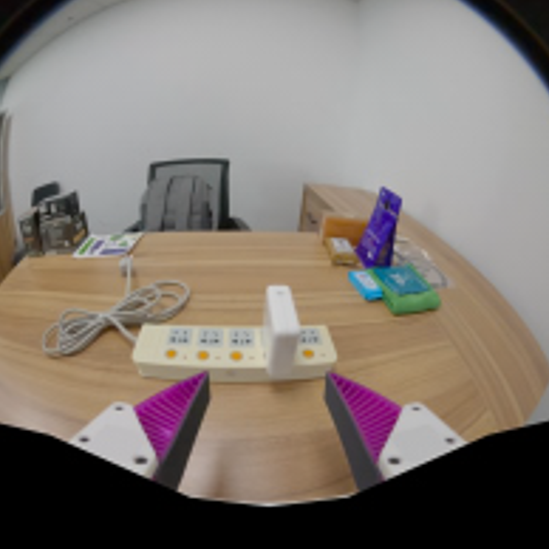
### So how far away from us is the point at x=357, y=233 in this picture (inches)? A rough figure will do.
26 inches

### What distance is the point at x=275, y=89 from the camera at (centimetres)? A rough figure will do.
129 centimetres

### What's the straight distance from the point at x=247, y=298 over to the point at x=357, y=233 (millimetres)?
378 millimetres

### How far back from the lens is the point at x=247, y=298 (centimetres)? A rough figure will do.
44 centimetres

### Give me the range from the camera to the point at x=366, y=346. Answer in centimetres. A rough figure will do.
36 centimetres

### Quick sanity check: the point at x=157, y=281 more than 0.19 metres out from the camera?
yep

